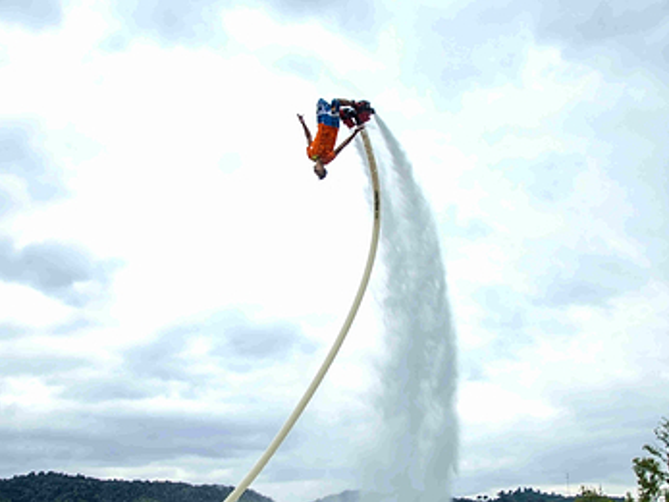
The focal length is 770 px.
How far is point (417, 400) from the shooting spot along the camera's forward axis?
25737 millimetres

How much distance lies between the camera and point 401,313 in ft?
87.0

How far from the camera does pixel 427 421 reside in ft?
84.6

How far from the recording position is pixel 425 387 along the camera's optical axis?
2592 centimetres

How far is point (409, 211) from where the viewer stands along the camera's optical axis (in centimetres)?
2675

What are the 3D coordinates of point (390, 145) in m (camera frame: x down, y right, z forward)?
(-3.52, 1.88, 25.87)

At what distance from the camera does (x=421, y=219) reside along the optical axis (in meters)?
27.0

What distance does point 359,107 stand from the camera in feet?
73.7

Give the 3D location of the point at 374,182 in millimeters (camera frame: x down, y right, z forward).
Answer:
(-2127, 1268, 24001)

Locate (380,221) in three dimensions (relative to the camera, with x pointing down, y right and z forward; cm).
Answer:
(-98, 152, 2523)

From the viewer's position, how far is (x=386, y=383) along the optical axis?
84.6 ft

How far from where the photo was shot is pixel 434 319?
26.7 m
